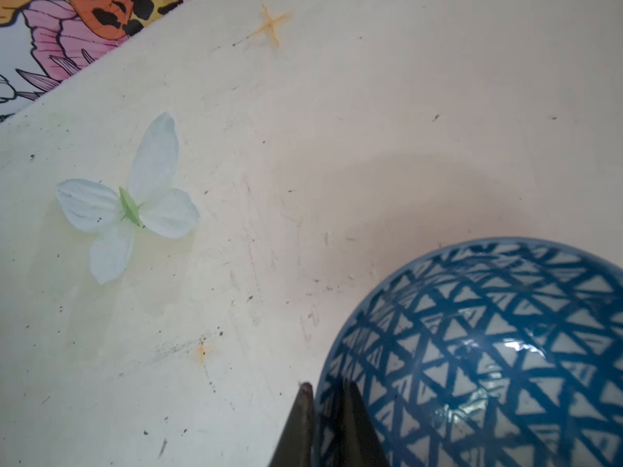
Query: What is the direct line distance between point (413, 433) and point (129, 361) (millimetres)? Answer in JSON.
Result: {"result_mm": 176}
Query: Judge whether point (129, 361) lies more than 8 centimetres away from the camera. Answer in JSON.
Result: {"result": true}
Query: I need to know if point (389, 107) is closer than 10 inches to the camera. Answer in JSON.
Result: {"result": true}
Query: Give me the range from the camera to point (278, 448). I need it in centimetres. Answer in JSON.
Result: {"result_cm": 6.3}
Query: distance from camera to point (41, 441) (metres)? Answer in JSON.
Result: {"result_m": 0.185}
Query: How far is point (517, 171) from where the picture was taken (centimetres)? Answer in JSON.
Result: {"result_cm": 13.1}
